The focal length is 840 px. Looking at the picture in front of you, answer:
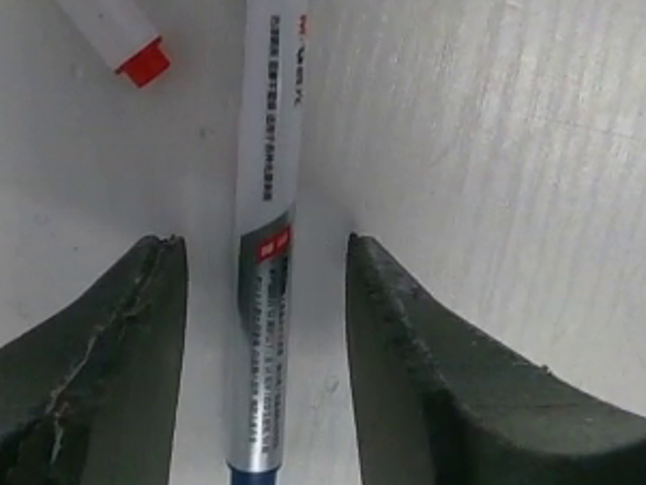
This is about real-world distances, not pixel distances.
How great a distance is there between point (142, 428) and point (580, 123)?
0.296 ft

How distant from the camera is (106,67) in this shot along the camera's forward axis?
141 mm

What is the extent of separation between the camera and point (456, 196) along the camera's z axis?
152mm

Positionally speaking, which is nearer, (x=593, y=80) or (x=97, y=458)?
(x=97, y=458)

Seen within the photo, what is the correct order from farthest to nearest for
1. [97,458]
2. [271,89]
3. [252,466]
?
1. [252,466]
2. [271,89]
3. [97,458]

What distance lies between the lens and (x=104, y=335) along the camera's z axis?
9.6 cm

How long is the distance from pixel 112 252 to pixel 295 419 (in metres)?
0.048

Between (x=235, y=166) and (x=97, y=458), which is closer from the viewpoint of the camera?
(x=97, y=458)

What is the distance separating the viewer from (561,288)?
0.521ft

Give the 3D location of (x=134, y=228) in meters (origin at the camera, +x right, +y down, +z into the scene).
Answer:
(-0.034, -0.003, 0.151)

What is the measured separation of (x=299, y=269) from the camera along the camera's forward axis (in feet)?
0.510

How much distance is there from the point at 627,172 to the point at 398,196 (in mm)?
41

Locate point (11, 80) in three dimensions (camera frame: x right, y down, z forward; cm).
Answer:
(-5.4, -2.8, 14.1)

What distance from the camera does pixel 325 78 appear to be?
5.66 inches

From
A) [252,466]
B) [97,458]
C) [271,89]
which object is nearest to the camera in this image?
[97,458]

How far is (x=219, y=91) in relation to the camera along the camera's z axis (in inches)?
5.61

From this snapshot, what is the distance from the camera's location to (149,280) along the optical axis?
0.117 meters

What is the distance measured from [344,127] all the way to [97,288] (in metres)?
0.054

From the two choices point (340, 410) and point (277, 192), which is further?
point (340, 410)

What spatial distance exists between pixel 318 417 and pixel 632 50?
0.088 meters

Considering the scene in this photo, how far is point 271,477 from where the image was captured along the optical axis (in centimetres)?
16.4

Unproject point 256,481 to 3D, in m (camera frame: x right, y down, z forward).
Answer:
(-0.013, 0.044, 0.162)
